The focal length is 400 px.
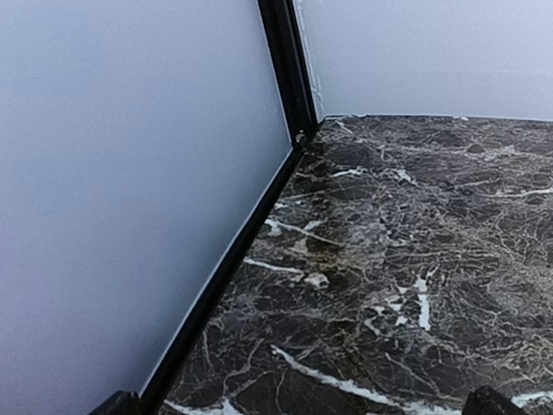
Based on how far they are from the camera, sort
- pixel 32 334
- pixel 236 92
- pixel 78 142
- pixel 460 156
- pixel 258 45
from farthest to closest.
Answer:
pixel 258 45 > pixel 236 92 > pixel 460 156 > pixel 78 142 > pixel 32 334

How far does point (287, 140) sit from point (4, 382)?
39.4 centimetres

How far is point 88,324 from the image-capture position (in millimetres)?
210

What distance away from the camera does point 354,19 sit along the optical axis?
1.304 feet

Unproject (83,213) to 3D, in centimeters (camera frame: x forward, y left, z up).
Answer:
(21.3, 11.3, -0.4)

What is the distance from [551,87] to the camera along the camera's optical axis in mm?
344

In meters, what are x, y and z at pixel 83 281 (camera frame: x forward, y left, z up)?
(0.210, 0.113, -0.043)

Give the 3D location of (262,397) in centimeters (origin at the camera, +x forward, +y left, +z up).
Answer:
(19.9, 0.9, -10.3)

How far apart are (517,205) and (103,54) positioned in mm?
310

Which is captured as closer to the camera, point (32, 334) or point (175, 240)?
point (32, 334)

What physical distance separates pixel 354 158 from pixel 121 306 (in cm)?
24.2

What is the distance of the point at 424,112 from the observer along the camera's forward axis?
1.424 ft

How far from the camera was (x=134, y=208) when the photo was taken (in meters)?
0.253

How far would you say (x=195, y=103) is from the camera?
1.020 ft

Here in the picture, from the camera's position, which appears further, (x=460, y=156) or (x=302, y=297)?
(x=460, y=156)

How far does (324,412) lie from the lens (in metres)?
0.183

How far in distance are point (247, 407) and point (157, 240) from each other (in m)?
0.133

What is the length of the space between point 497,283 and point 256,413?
163 mm

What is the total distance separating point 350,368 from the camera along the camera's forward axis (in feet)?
0.658

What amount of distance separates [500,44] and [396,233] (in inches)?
9.92

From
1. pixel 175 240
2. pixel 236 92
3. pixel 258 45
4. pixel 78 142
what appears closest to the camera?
pixel 78 142

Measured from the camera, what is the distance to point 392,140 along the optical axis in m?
0.378

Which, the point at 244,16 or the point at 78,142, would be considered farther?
the point at 244,16
